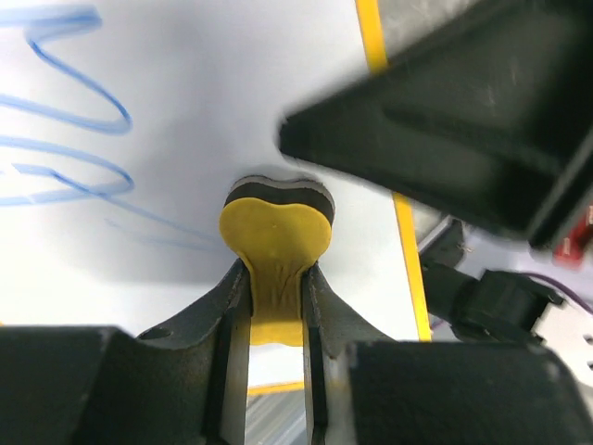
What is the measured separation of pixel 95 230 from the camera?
14.3cm

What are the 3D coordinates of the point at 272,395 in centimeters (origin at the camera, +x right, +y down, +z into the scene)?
(-2.2, 17.0, 36.1)

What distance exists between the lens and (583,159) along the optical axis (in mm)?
86

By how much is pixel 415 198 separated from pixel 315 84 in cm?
4.6

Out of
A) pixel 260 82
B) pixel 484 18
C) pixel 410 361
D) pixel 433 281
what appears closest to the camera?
pixel 410 361

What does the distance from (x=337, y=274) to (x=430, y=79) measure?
0.084 metres

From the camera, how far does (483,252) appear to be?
21.92 inches

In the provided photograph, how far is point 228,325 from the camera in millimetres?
86

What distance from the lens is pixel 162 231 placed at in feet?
0.472

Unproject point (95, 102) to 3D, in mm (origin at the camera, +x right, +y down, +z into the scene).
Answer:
(-64, -39, 116)

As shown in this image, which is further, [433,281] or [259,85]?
[433,281]

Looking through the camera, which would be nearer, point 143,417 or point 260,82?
point 143,417

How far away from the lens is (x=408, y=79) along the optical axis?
0.098 metres

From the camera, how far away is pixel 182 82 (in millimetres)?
113

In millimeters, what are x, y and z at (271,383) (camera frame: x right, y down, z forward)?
(-13, 86, 195)

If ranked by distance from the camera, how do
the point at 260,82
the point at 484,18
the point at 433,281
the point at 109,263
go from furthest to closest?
the point at 433,281 → the point at 109,263 → the point at 260,82 → the point at 484,18

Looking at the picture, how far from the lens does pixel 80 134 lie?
0.121 meters

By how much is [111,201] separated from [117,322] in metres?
0.066

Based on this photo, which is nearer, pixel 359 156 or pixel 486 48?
pixel 486 48

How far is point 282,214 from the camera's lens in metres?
0.118

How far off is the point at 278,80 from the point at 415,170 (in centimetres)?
5.0

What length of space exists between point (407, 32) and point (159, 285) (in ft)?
1.030

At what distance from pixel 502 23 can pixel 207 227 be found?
11.3 centimetres
